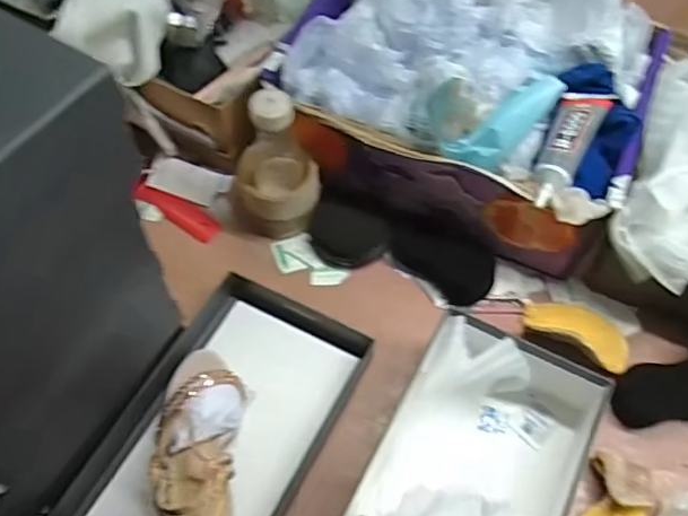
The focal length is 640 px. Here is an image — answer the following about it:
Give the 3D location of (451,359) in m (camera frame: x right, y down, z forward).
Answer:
(0.108, 0.102, 0.629)

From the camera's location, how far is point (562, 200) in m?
0.630

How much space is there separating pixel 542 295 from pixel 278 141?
0.349m

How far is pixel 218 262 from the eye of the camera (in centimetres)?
75.5

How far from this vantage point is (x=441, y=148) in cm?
66.7

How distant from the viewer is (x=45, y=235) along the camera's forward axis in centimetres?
41.7

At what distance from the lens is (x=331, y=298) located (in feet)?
2.397

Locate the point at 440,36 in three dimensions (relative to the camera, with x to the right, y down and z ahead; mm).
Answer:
(106, -242, 712)

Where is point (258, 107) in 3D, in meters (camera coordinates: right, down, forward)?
(-0.083, -0.146, 0.644)

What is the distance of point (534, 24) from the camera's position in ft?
2.596

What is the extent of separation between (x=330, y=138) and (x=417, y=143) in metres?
0.111

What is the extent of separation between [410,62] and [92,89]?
441 mm

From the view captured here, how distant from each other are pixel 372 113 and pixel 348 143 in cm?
5.7

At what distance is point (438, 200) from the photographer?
71.8 cm

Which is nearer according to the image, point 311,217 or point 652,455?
point 652,455

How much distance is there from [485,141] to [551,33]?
0.793ft

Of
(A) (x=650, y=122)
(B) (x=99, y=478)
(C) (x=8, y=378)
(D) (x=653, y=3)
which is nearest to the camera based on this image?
(C) (x=8, y=378)

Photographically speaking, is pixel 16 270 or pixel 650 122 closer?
pixel 16 270

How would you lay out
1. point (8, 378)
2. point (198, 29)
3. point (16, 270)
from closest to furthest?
1. point (16, 270)
2. point (8, 378)
3. point (198, 29)

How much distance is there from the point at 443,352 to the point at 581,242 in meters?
0.200

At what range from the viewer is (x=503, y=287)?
73.1cm

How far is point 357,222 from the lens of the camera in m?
0.757

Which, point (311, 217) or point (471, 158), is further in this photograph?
point (311, 217)
